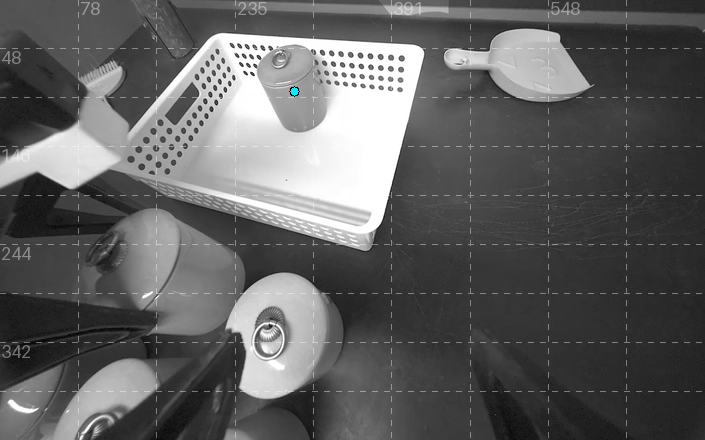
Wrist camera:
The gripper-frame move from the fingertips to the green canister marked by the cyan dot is 8.1 centimetres left, 7.4 centimetres up and 30.2 centimetres forward.
